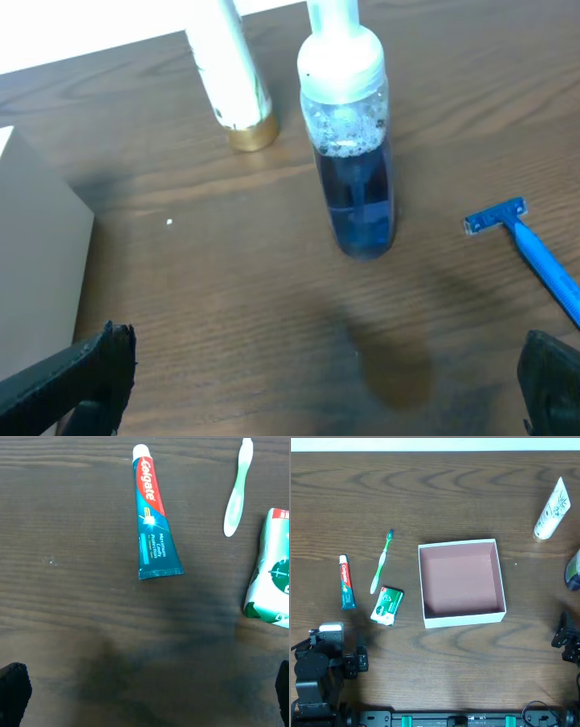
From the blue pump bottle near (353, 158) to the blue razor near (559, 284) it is 5 in.
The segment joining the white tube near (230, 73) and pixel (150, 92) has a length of 8 in.
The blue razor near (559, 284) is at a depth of 8 in.
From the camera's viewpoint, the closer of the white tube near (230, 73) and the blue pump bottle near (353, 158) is the blue pump bottle.
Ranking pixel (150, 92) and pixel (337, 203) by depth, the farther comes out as pixel (150, 92).
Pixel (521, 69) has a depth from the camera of 14 in.
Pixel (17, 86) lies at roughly 21 in from the camera.
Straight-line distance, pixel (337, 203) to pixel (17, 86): 21 in.
